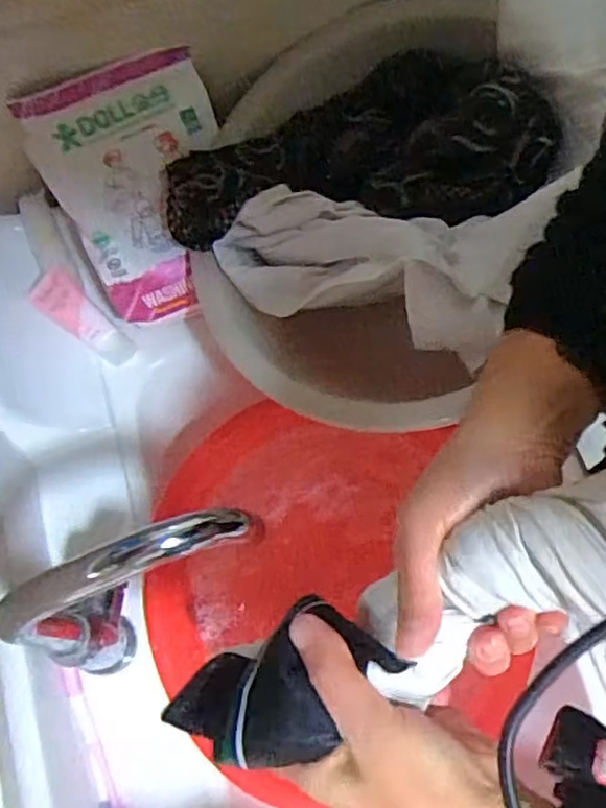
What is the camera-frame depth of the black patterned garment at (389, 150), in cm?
56.9
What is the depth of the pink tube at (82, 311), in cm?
63.9
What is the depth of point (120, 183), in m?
0.581
